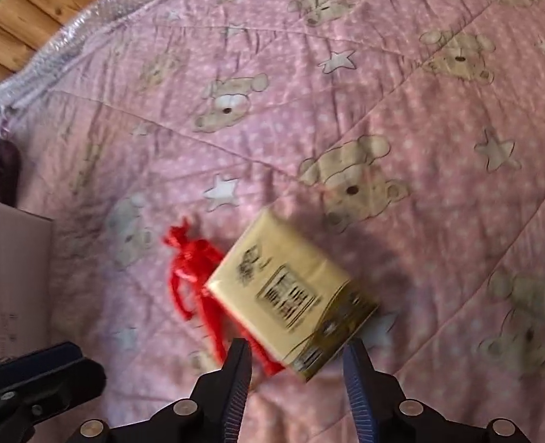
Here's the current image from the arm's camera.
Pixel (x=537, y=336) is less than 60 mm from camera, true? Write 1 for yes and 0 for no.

0

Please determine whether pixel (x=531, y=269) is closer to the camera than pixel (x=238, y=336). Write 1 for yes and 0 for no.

1

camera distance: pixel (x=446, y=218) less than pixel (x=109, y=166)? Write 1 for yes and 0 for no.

1

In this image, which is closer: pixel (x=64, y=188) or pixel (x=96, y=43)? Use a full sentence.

Of pixel (x=64, y=188) and pixel (x=96, y=43), nearest the camera position is pixel (x=64, y=188).

